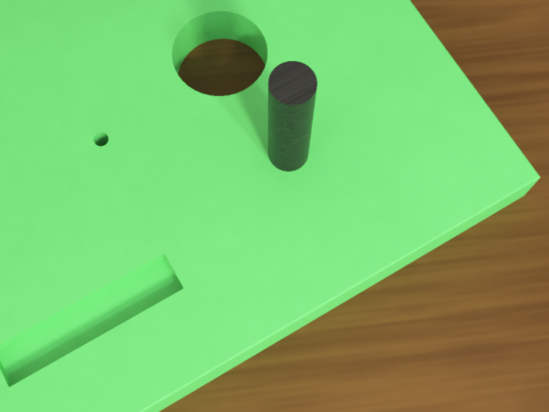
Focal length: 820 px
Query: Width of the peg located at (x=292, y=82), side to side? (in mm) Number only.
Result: 13
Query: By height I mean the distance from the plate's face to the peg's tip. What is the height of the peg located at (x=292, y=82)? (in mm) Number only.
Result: 49
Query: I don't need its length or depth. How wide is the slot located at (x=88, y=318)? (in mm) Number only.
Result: 13
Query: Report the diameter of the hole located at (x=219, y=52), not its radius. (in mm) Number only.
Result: 32
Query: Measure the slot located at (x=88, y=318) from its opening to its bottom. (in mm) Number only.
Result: 5
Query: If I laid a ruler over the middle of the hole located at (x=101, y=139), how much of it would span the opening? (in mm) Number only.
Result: 5
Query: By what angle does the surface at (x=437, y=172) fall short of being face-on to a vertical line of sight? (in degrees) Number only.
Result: 0
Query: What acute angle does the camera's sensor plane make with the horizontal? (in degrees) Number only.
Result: 18
